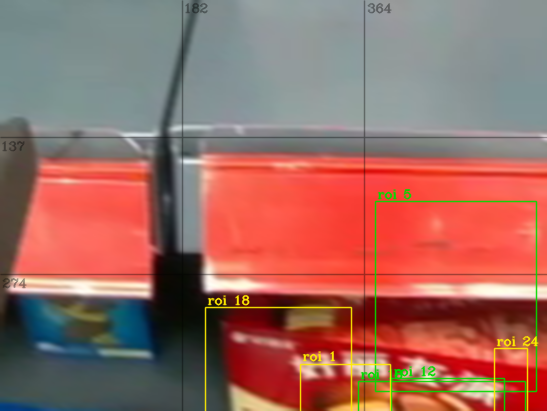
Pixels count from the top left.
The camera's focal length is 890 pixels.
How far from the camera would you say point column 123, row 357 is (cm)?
Measured from the camera, point column 123, row 357 is 69.3cm away.
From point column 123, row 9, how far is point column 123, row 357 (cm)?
Between point column 123, row 9 and point column 123, row 357, the distance is 41.8cm.
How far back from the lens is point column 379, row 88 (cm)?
The depth of point column 379, row 88 is 28.5cm.
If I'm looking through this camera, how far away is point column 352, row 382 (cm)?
Measured from the camera, point column 352, row 382 is 60.4cm away.
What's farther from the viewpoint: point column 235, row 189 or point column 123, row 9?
Of point column 235, row 189 and point column 123, row 9, the more remote from the camera is point column 123, row 9.
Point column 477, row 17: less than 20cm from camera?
no
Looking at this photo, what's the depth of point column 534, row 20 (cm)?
In camera coordinates, point column 534, row 20 has a depth of 31.0cm.
